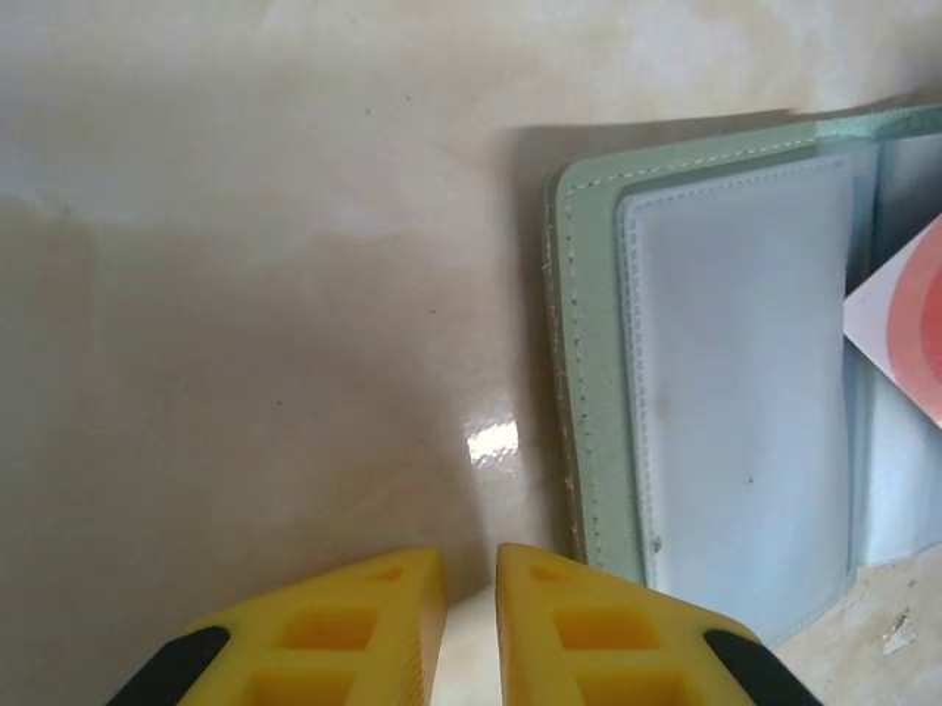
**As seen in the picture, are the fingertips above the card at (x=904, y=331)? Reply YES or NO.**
NO

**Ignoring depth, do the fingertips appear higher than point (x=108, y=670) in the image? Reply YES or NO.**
YES

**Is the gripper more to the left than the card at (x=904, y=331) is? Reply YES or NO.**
YES

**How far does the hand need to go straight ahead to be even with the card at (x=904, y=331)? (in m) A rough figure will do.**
0.03 metres

